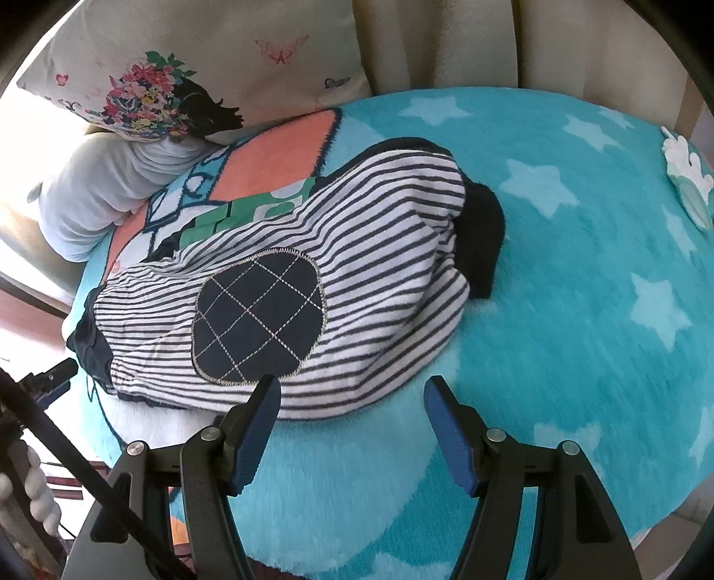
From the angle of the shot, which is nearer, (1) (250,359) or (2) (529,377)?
(2) (529,377)

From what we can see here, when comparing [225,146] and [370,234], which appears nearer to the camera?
[370,234]

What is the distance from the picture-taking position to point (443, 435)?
89 millimetres

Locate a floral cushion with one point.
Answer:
[187, 75]

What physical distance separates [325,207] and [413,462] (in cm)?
13.8

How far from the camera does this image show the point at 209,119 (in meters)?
0.197

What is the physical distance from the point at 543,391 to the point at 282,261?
0.163 metres

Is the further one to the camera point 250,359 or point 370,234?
point 250,359

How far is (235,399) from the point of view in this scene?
139 mm

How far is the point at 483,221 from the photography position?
0.118 metres

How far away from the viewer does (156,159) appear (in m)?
0.244

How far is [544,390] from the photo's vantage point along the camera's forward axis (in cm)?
10.6

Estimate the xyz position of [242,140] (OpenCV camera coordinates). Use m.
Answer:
(-0.128, -0.192, 0.256)

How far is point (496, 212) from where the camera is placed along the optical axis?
0.117 metres

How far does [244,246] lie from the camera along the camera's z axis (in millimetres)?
172

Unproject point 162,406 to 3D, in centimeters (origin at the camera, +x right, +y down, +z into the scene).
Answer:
(-15.4, 8.1, 17.3)

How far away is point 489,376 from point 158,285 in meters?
0.257

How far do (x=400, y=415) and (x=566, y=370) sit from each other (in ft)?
0.295

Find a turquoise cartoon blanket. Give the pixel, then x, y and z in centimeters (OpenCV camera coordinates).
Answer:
[580, 312], at (12.3, 0.3, 11.1)
